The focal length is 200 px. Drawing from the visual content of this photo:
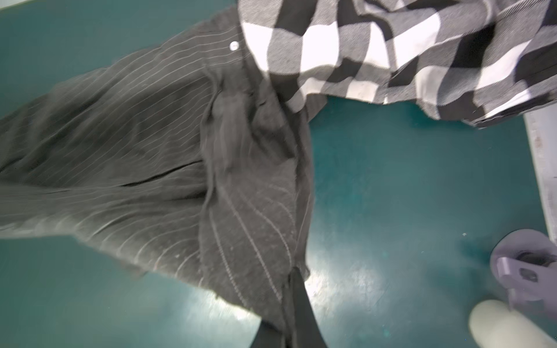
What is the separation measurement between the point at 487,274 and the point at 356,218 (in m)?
0.184

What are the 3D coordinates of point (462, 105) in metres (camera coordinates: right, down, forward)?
(0.217, -0.071, 0.232)

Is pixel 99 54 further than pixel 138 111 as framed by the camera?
Yes

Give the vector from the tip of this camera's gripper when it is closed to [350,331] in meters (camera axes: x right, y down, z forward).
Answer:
(0.104, 0.171, 0.191)

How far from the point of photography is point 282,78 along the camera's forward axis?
0.754 feet

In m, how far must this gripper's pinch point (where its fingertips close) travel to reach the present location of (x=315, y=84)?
0.217

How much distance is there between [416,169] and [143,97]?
0.426 m

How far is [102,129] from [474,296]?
594 millimetres

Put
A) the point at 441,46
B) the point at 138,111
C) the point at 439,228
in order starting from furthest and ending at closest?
the point at 138,111, the point at 439,228, the point at 441,46

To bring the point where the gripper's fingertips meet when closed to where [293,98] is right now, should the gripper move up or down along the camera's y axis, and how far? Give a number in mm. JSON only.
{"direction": "up", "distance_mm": 136}

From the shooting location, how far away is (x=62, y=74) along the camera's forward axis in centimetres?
36.0

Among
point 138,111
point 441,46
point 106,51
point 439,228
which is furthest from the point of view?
point 106,51

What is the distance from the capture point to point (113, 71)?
0.321 meters

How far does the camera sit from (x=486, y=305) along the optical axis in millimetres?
256

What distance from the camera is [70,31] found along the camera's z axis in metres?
0.362

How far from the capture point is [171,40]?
308 millimetres

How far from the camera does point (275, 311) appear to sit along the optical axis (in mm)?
67

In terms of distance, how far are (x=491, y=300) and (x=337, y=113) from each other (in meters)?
0.313

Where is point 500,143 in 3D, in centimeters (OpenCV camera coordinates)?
(30.5, -3.4, 26.9)

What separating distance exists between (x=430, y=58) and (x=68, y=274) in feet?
2.053

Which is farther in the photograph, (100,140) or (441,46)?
(100,140)

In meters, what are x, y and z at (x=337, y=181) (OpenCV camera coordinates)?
(0.087, 0.016, 0.294)

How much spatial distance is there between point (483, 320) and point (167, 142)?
478mm

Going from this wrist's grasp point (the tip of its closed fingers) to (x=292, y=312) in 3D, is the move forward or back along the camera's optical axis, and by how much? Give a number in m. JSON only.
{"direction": "back", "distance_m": 0.026}

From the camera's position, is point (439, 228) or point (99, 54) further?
point (99, 54)

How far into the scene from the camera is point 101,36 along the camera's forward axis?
35.3 centimetres

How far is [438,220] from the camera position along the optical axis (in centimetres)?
27.5
